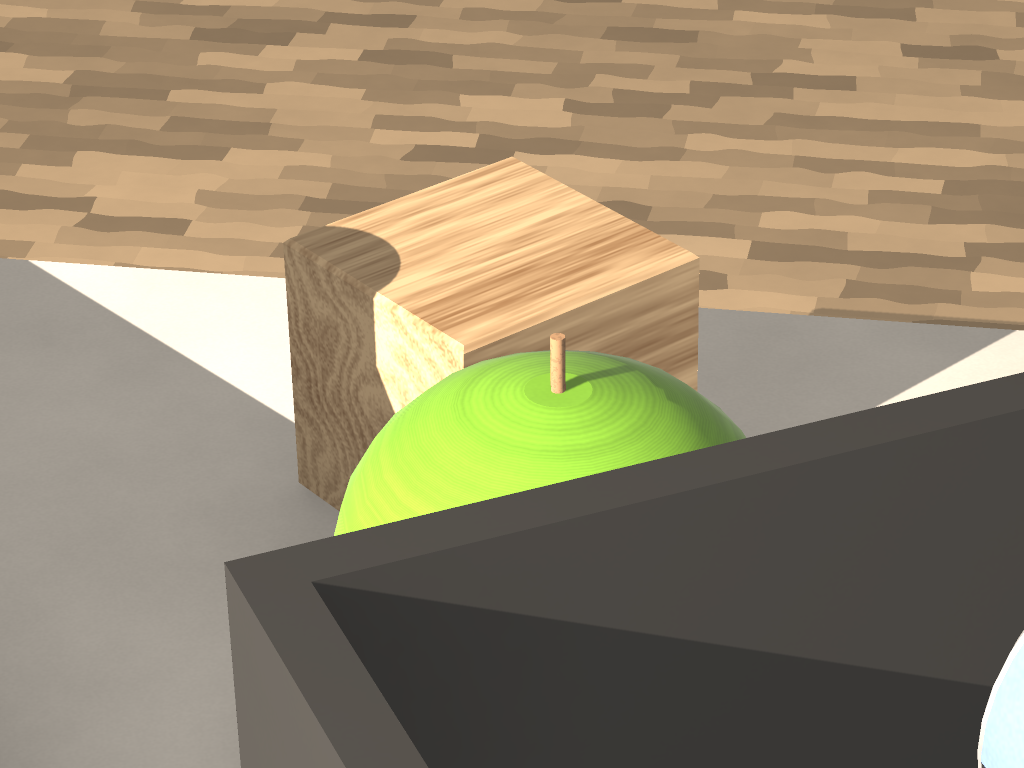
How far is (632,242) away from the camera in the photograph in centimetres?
56.9

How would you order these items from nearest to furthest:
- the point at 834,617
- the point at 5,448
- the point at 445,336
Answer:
the point at 834,617 → the point at 445,336 → the point at 5,448

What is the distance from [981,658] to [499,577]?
3.13 inches

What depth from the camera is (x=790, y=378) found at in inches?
25.07

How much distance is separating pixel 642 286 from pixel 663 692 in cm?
17.8

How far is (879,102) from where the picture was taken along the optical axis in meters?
2.46

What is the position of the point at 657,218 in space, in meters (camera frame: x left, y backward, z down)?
(-0.113, -2.289, -0.129)

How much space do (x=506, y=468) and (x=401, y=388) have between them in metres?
0.08

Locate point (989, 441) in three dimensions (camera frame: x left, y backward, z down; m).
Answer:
(-0.064, -0.392, 0.008)

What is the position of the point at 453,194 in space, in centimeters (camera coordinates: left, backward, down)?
(1.2, -58.8, -3.8)

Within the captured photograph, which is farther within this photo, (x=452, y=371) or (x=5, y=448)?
(x=5, y=448)

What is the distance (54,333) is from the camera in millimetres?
660

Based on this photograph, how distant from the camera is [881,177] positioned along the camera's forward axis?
2343 millimetres

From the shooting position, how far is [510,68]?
2.54 meters

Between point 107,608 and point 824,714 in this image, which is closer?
point 824,714

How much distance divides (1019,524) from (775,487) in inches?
1.61

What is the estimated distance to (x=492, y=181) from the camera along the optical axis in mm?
593

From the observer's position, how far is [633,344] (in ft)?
1.85

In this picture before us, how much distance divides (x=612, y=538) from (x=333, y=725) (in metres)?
0.06

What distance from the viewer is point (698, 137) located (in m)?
2.41

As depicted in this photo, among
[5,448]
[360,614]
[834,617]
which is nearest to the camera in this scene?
[360,614]

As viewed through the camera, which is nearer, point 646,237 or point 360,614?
point 360,614
